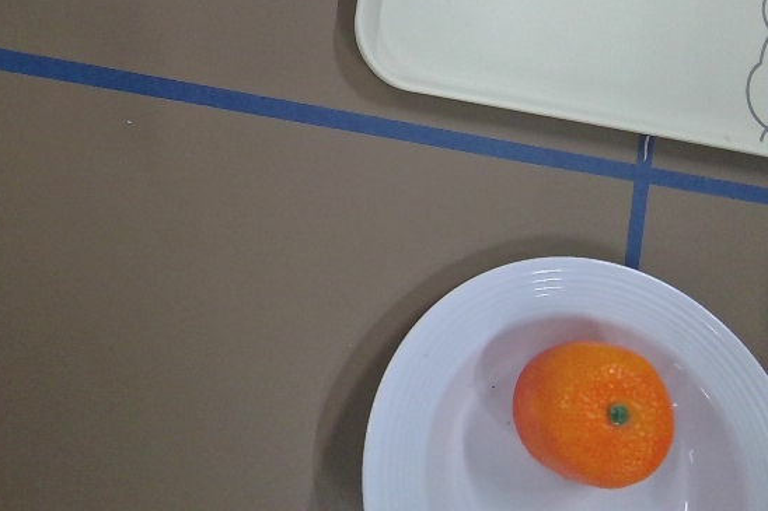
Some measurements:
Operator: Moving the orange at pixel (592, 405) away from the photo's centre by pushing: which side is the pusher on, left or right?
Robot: left
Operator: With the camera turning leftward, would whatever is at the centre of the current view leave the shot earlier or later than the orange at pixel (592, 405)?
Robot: later
